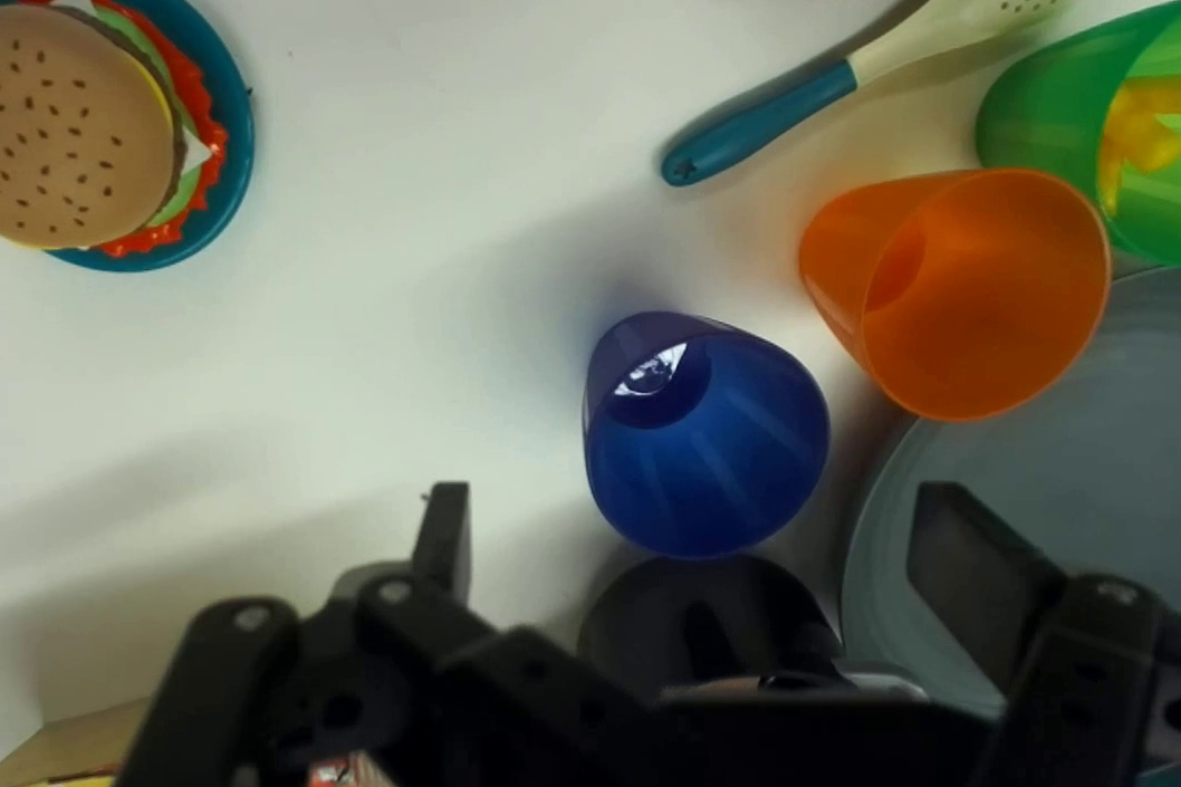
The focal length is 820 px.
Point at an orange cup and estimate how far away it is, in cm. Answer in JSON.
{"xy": [982, 296], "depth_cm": 29.4}
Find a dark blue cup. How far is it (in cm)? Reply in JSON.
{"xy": [703, 447], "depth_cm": 31.7}
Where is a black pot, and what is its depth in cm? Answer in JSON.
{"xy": [703, 607], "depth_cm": 31.6}
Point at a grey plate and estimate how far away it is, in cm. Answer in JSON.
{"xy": [1130, 447], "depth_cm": 35.8}
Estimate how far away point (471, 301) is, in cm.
31.4
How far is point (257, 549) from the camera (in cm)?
34.7
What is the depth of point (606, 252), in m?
0.312
